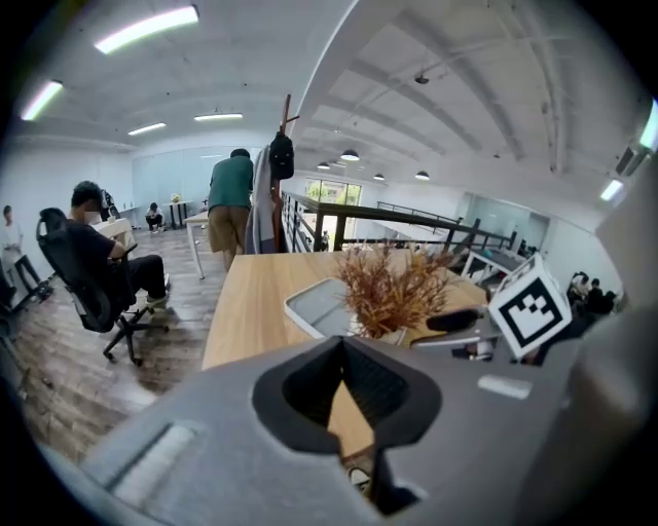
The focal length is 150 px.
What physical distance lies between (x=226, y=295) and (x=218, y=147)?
19.178ft

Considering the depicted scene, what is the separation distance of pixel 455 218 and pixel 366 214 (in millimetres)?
6441

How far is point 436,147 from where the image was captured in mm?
4598

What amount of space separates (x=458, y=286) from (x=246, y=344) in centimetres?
97.3

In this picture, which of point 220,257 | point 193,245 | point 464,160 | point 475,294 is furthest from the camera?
point 464,160

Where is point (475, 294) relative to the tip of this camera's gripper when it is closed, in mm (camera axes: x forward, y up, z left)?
(541, -129, -737)

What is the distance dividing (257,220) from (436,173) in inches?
282.92

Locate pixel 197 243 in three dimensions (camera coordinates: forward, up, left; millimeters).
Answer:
(2707, 354, 2986)

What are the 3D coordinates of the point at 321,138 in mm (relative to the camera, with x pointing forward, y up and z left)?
(5129, 4785, 560)

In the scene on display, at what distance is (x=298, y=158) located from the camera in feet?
18.906

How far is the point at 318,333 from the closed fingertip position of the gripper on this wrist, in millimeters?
285

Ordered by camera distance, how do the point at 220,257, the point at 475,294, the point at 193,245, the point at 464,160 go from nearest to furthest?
the point at 475,294 < the point at 193,245 < the point at 220,257 < the point at 464,160

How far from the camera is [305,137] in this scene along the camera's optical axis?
5.074 meters

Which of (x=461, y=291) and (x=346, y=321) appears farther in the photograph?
(x=461, y=291)

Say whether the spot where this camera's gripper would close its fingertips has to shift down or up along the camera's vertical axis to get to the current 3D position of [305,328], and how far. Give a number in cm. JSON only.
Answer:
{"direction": "down", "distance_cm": 12.6}

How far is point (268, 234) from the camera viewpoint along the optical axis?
1045mm

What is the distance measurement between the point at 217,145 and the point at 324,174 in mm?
4284

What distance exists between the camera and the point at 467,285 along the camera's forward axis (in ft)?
2.409

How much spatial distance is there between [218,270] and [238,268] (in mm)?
1912

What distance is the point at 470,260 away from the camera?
1.791 meters

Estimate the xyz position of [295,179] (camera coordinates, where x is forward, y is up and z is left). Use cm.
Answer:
(605.8, 346.0, 170.4)

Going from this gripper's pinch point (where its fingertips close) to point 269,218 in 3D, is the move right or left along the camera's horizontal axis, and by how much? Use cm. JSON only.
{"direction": "left", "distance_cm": 46.6}

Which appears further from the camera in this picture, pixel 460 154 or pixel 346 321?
pixel 460 154

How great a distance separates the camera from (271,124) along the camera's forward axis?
12.184ft

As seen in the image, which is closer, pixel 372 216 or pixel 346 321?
pixel 346 321

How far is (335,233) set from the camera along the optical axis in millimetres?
1074

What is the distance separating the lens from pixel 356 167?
679.4 cm
